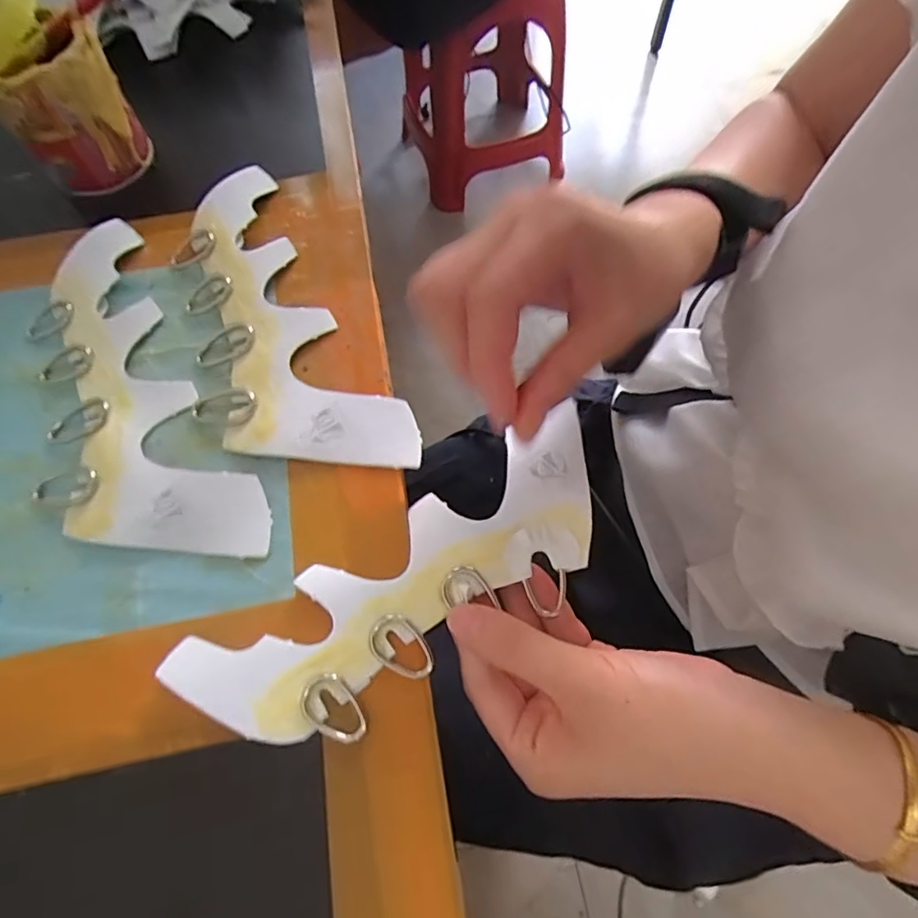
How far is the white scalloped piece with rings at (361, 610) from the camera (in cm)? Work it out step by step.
Opposite edges: (164, 687), (580, 422)
Actual size ≈ 21.4 cm
Size in pixels = √((580 − 164)² + (687 − 422)²) = 493 px
Focal length ≈ 550 px
Distance from the camera = focal length × actual size ÷ size in pixels = 550 × 21.4 ÷ 493 = 23.9 cm
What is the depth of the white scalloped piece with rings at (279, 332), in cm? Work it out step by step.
Opposite edges: (236, 171), (415, 469)
Actual size ≈ 18.3 cm
Size in pixels = √((415 − 236)² + (469 − 171)²) = 348 px
Distance from the camera = focal length × actual size ÷ size in pixels = 550 × 18.3 ÷ 348 = 28.9 cm
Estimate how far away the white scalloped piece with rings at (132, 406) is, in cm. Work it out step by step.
Opposite edges: (92, 228), (254, 560)
Actual size ≈ 18.5 cm
Size in pixels = √((254 − 92)² + (560 − 228)²) = 369 px
Distance from the camera = focal length × actual size ÷ size in pixels = 550 × 18.5 ÷ 369 = 27.6 cm
